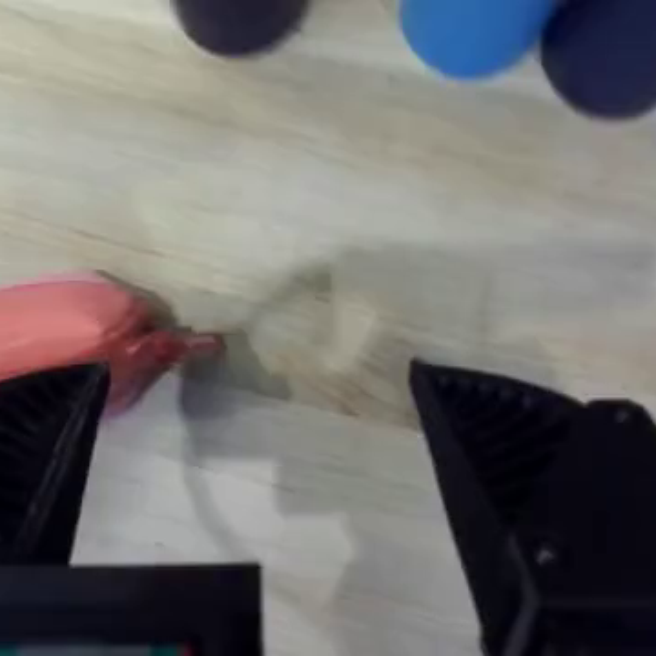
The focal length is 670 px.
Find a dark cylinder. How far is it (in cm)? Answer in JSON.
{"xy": [235, 28], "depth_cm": 32.9}
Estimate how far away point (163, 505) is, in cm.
36.1
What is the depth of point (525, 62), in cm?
34.5
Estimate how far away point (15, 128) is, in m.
0.369
